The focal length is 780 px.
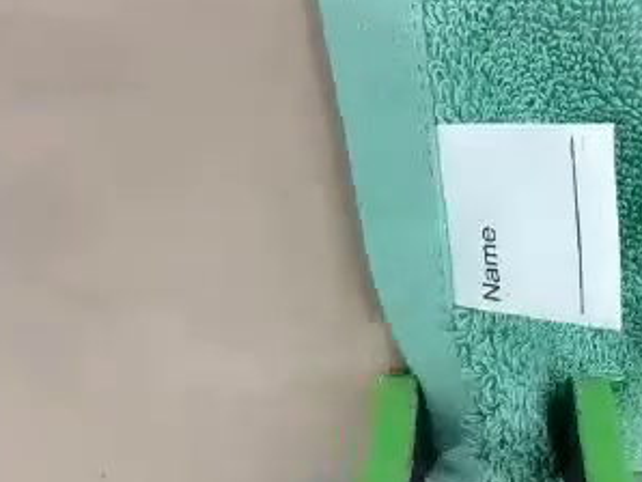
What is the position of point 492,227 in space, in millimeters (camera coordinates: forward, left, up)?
(128, -28, 2)

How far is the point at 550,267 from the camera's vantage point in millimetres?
126

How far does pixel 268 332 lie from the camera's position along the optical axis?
6.14 inches

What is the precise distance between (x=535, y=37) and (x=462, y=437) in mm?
73

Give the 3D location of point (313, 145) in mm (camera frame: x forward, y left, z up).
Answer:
(139, 2, 17)

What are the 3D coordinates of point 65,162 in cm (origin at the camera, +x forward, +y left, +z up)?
(15.1, 5.1, 1.5)

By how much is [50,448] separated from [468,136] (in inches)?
5.07

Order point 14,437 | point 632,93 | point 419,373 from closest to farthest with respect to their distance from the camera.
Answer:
point 632,93
point 419,373
point 14,437

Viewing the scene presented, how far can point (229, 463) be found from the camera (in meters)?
0.172

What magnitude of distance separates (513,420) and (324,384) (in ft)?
0.134

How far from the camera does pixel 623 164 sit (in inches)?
4.81

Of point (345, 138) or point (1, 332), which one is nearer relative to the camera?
point (345, 138)

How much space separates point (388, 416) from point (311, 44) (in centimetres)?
6.5

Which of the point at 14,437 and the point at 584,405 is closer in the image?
the point at 584,405

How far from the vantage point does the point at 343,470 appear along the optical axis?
0.167 meters

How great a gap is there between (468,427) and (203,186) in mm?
67

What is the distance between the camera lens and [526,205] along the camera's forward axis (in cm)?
12.5

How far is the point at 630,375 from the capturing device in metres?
0.131

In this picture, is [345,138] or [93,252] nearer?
[345,138]

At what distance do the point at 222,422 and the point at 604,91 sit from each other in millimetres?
105

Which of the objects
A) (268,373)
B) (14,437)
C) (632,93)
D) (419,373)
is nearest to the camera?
(632,93)

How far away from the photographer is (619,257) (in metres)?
0.126

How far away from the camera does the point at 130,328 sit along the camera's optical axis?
6.41 inches
